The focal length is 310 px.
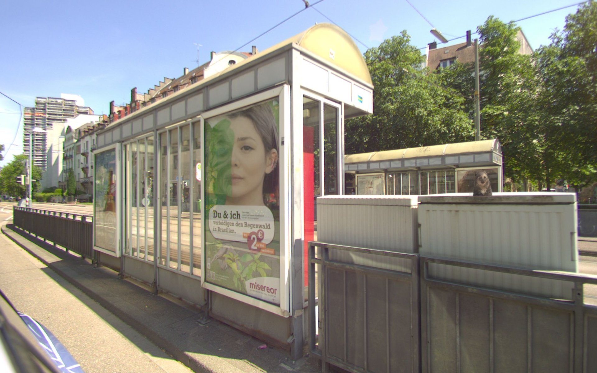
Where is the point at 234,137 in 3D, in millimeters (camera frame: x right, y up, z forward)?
(-571, 452, 2993)

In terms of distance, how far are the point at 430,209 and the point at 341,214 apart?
1090 mm

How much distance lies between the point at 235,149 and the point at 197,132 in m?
0.92

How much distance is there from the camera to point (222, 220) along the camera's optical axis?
16748 millimetres

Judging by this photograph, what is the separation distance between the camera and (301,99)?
259cm

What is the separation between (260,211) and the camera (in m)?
17.2

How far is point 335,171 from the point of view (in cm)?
301

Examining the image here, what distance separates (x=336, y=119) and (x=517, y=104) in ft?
62.0

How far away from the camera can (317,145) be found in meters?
2.75

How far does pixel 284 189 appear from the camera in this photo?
8.24 feet

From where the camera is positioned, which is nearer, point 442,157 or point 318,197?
point 318,197

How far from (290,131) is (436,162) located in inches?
335

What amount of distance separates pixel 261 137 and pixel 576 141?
2009 cm

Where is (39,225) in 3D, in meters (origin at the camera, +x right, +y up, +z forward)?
(-8.14, -1.24, 9.93)

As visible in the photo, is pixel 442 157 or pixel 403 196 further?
pixel 442 157

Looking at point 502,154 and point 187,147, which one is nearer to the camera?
point 187,147

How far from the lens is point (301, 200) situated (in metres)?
2.58

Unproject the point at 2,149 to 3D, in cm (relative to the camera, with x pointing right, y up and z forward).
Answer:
(-5662, 680, 6029)

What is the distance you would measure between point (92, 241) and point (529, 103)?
20.3 metres

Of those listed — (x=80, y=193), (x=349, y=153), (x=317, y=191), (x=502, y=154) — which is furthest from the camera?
(x=80, y=193)

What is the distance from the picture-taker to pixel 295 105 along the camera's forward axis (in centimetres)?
254

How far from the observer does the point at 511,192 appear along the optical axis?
5.34ft

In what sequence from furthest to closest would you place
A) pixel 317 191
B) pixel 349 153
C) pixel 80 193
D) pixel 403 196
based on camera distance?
pixel 80 193 → pixel 349 153 → pixel 317 191 → pixel 403 196
